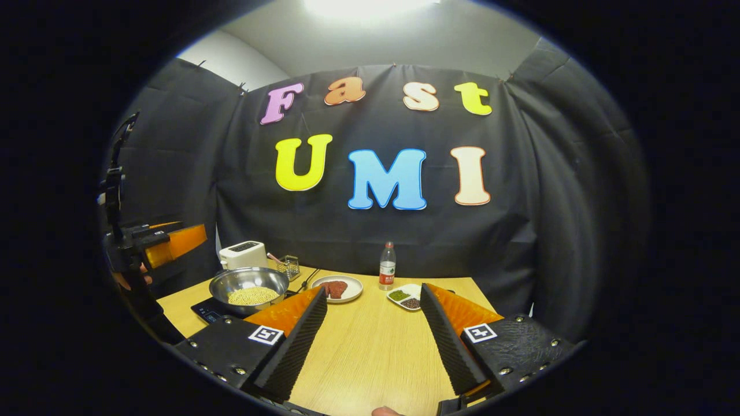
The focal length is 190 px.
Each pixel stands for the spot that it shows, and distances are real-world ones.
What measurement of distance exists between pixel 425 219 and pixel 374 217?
0.224 m

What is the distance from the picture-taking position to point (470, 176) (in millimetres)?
726

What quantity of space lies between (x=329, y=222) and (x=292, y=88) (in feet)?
3.303

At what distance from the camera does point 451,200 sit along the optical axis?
0.754 m

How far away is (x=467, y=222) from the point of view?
73.8 centimetres

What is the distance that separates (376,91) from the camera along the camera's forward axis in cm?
79.4

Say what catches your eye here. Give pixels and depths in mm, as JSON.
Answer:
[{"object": "wooden table", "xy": [376, 346], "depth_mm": 360}]

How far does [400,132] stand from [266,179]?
758 millimetres

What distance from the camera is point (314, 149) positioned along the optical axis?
2.801 ft

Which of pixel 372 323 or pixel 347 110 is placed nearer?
pixel 372 323

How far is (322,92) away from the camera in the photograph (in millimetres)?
831

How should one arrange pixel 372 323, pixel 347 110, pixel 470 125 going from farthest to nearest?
pixel 347 110 > pixel 470 125 > pixel 372 323

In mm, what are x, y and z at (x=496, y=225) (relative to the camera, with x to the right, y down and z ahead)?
(566, 64, 699)

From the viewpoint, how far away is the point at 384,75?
0.783 metres

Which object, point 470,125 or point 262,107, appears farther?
point 262,107

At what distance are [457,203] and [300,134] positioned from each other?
2.895ft

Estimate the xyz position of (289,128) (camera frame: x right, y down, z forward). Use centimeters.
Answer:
(-45.4, -53.3, 86.7)

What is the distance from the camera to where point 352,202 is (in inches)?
33.26
